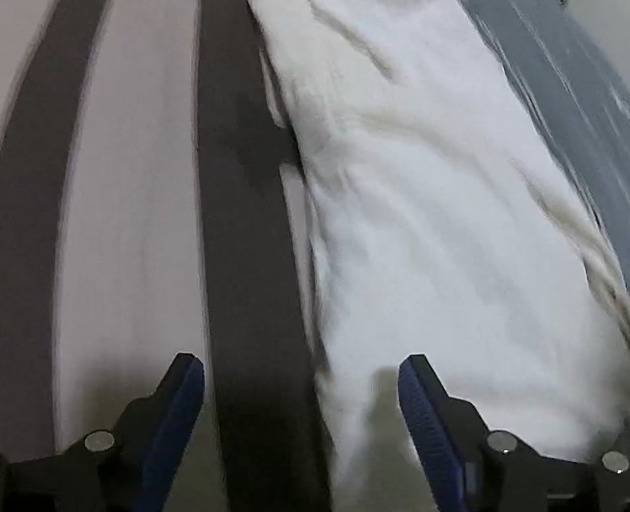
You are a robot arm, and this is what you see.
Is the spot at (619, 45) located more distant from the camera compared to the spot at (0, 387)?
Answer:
yes
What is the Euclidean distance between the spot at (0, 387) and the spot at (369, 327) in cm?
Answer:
approx 15 centimetres
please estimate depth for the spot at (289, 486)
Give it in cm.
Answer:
The depth is 14 centimetres.
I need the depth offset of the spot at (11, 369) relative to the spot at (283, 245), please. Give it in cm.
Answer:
Estimated -7 centimetres.
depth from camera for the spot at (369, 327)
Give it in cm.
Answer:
Depth: 16 centimetres.
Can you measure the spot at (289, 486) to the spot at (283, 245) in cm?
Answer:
They're about 11 centimetres apart.
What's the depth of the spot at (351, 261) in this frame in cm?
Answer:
It's roughly 17 centimetres from the lens.
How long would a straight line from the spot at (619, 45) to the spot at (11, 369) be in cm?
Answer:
Estimated: 138 centimetres.
